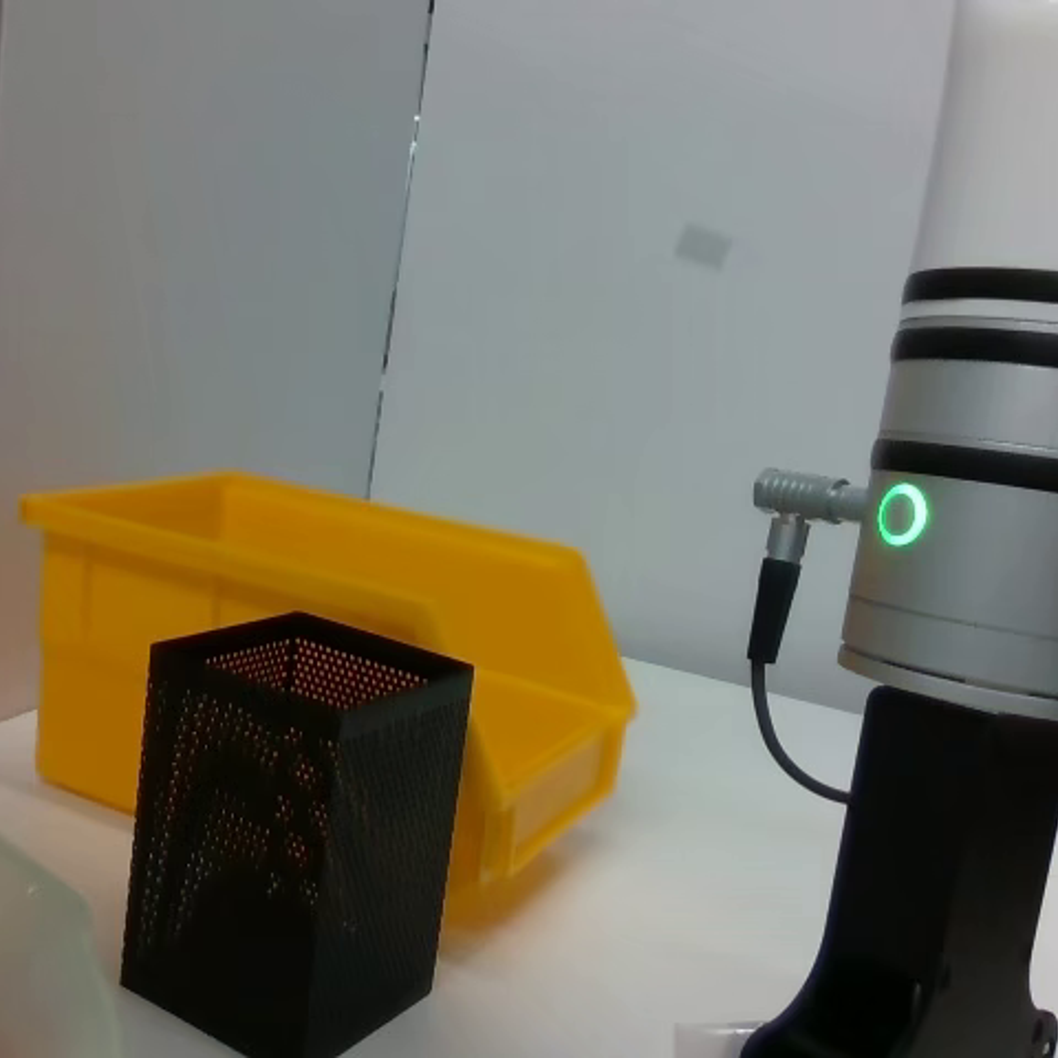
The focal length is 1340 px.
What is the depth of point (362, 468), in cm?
90.6
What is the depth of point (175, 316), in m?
0.671
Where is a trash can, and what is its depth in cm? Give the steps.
Location: (338, 640)
Opposite edges: (135, 819), (448, 854)
Size in pixels = √((448 - 135)² + (854 - 819)²) = 315 px
Real size ≈ 9.6 cm
Distance from the camera = focal length × real size / size in pixels = 1340 × 9.6 / 315 = 40.8 cm
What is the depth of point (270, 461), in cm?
78.7
